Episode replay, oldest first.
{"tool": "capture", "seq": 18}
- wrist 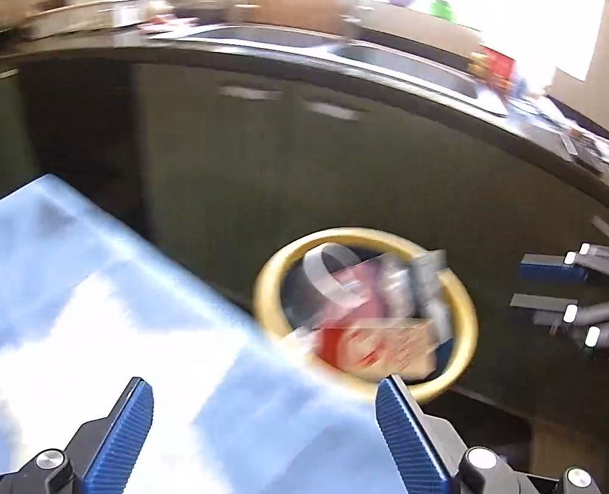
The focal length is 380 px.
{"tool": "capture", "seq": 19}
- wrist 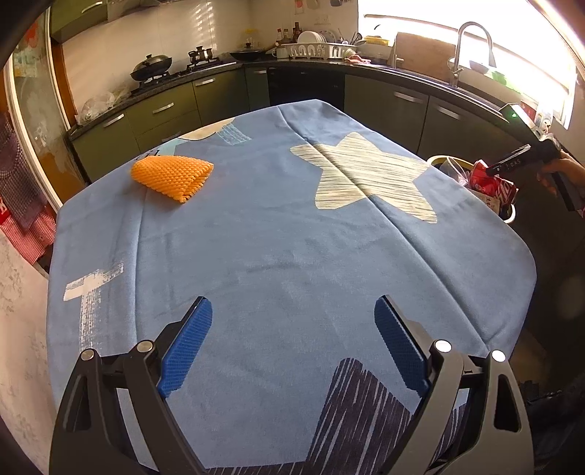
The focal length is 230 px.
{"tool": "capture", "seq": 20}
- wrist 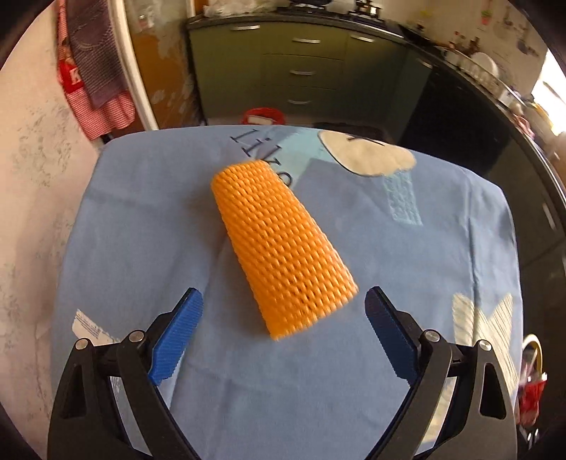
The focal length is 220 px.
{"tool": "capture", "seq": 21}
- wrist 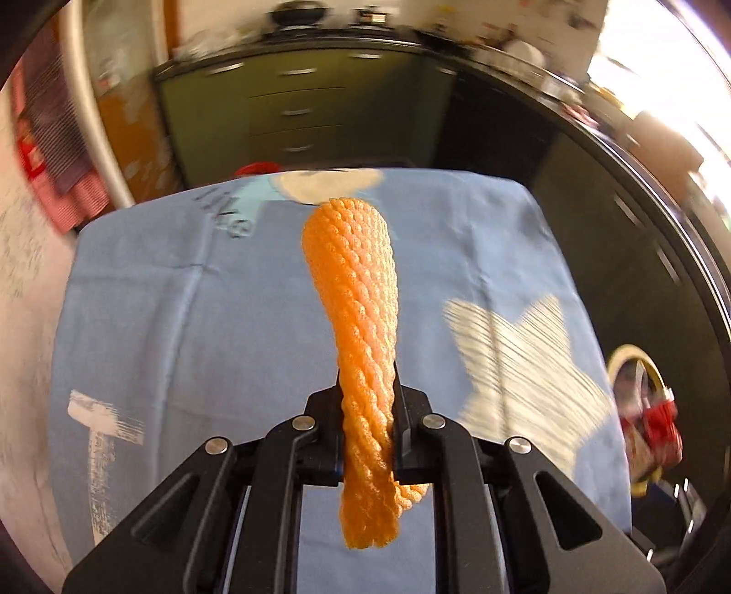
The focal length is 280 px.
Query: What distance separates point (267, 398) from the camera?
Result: About 0.187m.
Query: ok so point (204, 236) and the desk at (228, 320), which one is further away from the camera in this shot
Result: Point (204, 236).
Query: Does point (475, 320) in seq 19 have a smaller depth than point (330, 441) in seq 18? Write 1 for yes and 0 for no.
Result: 1
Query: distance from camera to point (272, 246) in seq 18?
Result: About 0.933m.
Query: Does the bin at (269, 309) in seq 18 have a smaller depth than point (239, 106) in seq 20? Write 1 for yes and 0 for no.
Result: 1
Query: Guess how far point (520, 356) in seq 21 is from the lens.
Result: About 0.219m.
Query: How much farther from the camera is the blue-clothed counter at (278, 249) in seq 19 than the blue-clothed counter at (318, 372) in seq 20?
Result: 0.066m.
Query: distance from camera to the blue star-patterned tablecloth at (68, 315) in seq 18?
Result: About 0.251m.
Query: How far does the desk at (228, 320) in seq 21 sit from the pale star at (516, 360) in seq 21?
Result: About 0.249m.
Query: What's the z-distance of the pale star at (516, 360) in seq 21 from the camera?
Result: About 0.217m.
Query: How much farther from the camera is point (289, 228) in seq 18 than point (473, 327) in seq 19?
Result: 0.748m.
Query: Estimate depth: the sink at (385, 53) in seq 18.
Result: About 0.917m.
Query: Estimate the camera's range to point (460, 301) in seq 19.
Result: About 0.150m.
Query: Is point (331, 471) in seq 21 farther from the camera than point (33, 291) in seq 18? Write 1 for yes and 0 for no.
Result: 0
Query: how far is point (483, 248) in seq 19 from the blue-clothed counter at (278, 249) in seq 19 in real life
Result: About 0.228m.
